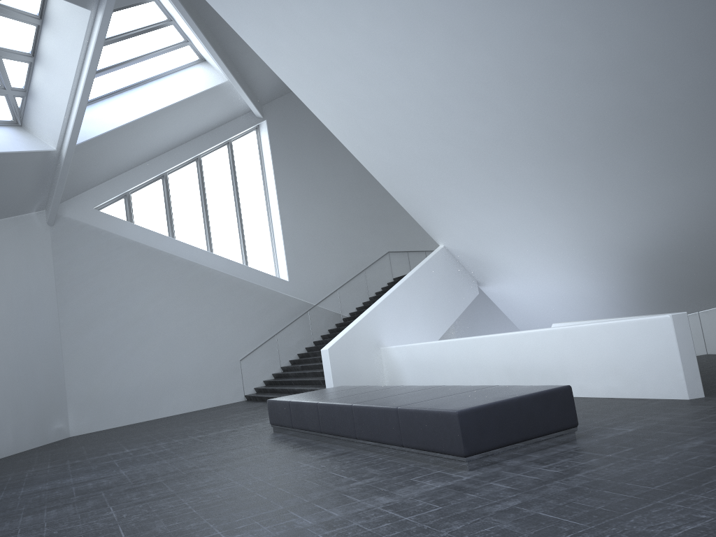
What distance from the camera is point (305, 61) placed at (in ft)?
42.4

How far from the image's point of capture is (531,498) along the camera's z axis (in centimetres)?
469

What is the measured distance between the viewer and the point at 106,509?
21.6 feet

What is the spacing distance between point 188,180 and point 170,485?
1445 cm

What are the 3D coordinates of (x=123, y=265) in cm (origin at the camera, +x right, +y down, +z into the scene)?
(-670, -9, 1771)

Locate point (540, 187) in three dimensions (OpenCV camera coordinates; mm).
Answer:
(3548, -1573, 12080)

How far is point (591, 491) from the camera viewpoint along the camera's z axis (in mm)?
4617

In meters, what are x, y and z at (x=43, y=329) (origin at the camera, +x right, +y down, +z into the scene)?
(-7.89, 1.54, 15.56)

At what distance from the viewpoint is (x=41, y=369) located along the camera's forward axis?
15.2 metres

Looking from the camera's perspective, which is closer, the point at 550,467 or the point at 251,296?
the point at 550,467

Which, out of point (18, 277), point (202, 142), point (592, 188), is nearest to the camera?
point (592, 188)

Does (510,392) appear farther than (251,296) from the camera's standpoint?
No

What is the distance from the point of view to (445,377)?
41.5ft

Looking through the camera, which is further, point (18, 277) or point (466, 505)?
point (18, 277)

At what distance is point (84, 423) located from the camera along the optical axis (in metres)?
16.3

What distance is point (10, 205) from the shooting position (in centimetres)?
1470

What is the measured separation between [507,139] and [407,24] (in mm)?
2790

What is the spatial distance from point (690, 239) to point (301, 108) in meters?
16.0

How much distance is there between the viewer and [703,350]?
1293cm

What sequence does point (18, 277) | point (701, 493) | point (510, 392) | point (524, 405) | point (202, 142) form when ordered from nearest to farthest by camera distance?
1. point (701, 493)
2. point (524, 405)
3. point (510, 392)
4. point (18, 277)
5. point (202, 142)

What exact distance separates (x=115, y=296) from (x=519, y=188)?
37.5 feet

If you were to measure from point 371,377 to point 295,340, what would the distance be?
7.12m

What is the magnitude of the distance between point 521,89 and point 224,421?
940cm
